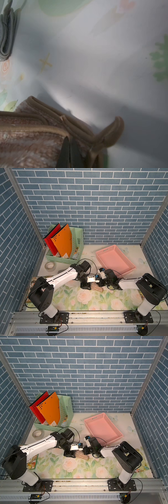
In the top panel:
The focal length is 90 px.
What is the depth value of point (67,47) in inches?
It's about 5.1 in away.
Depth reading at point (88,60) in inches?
Roughly 4.4 in from the viewpoint.
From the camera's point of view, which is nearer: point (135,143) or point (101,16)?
Point (135,143) is nearer the lens.
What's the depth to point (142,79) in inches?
About 3.6 in from the camera.
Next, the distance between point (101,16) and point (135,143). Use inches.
Approximately 4.9 in.
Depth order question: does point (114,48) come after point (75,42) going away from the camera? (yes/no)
no
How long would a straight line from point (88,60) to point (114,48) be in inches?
Looks like 1.1 in.
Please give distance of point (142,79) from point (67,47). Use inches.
It's about 3.6 in.
